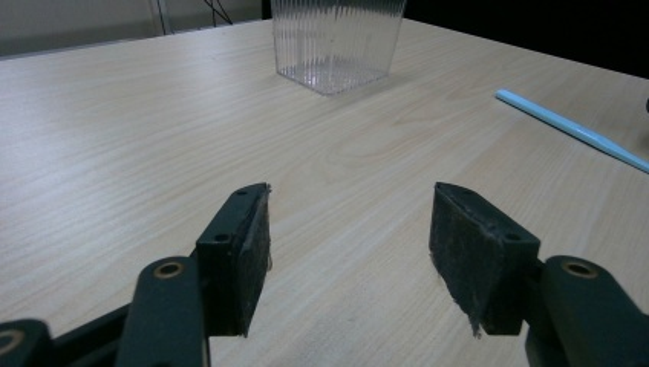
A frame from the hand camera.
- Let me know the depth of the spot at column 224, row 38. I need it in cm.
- Approximately 43.8 centimeters.
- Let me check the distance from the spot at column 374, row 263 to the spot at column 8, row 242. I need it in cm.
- Around 17.6 centimeters, point to point.
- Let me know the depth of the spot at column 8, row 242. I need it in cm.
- Somewhere near 15.7 centimeters.
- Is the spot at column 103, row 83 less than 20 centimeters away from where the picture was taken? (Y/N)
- N
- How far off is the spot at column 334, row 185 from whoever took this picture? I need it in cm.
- Roughly 21.2 centimeters.
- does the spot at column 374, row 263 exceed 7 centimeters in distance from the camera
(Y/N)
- Y
